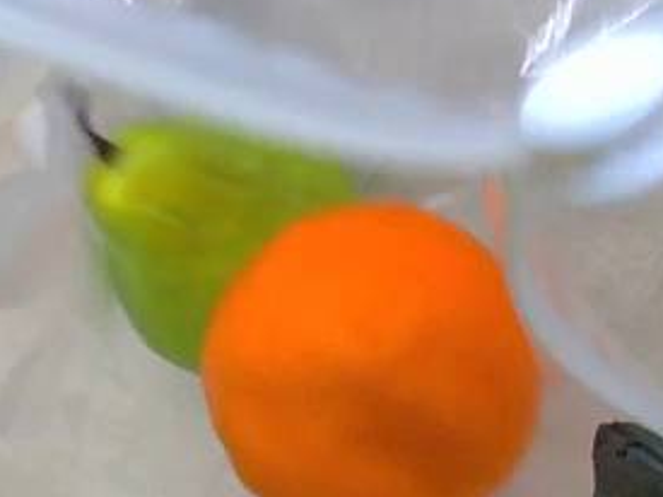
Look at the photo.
1. How far is the spot at pixel (237,488) from where the picture was taken?
32.0 cm
2. Along the viewing direction, how far away is the spot at pixel (413,59)?
31.7 cm
3. Estimate the distance between the camera and the spot at pixel (625,343).
29.0 cm
4. How far off is the spot at pixel (507,244) from whoever took this picture?
30.4 cm
